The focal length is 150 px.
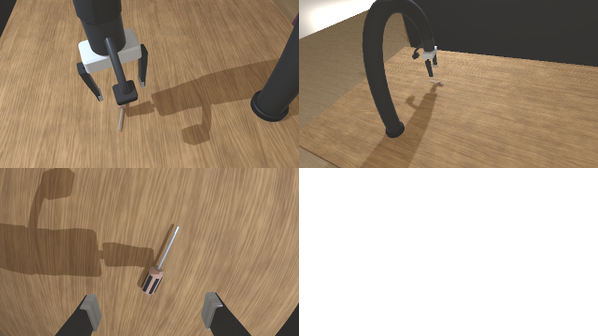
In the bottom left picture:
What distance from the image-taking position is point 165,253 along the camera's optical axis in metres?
0.193

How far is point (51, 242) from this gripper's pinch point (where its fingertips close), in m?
0.197

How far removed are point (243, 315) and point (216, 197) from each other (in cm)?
24.3

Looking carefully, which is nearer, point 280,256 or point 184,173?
point 184,173

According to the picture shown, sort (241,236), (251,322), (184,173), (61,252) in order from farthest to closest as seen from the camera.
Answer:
(251,322)
(61,252)
(241,236)
(184,173)

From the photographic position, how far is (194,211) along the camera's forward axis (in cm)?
18.5

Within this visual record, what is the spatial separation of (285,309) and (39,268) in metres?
0.576

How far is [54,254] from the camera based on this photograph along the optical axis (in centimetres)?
21.5

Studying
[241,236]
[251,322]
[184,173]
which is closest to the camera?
[184,173]

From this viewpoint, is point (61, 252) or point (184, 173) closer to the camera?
point (184, 173)

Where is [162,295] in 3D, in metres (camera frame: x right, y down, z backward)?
(0.022, 0.070, -0.232)

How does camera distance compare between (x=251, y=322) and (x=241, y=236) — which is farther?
(x=251, y=322)

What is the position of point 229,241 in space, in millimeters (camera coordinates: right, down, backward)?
(117, -16, -196)

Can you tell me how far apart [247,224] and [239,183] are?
6.1 cm

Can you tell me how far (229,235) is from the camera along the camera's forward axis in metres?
0.193

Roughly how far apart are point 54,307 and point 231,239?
363 mm

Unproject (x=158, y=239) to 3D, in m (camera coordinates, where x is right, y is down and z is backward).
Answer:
(0.012, -0.017, -0.200)

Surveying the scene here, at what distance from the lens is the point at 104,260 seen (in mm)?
215

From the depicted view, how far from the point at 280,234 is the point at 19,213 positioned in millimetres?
471

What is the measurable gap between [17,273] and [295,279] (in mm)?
631

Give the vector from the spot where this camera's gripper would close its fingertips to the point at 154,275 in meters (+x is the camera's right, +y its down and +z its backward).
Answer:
(0.006, -0.015, -0.079)

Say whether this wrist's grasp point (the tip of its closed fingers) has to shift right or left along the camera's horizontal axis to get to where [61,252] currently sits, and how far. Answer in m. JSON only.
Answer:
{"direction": "left", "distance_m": 0.146}

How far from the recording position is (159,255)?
0.684 feet

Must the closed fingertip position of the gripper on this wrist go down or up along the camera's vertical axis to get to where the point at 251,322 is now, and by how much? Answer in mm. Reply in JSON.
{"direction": "down", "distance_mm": 115}

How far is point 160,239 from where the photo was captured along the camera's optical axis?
0.200 m

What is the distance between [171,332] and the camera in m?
0.264

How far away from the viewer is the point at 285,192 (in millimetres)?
160
